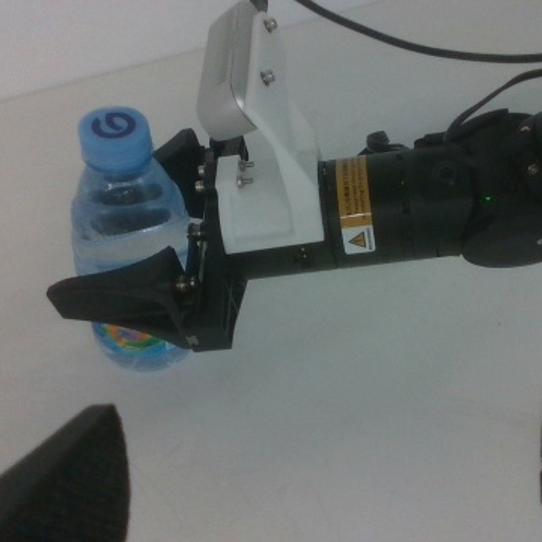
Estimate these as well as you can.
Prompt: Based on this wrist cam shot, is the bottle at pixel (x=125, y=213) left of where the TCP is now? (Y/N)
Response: Y.

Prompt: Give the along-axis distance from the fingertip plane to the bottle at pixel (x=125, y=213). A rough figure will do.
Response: 21 centimetres in the pointing direction.

